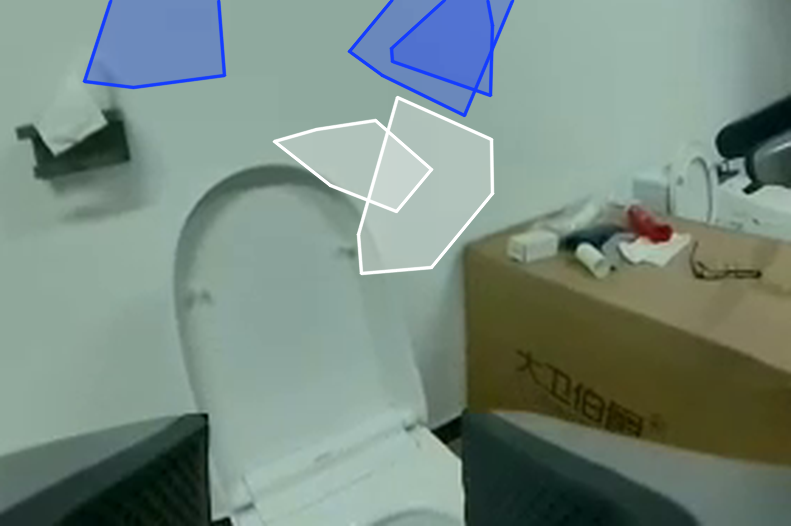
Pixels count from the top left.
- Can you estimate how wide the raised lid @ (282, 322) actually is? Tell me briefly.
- Around 36.9cm, I'd say.
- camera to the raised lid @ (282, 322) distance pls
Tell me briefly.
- I'd say 69.5cm.
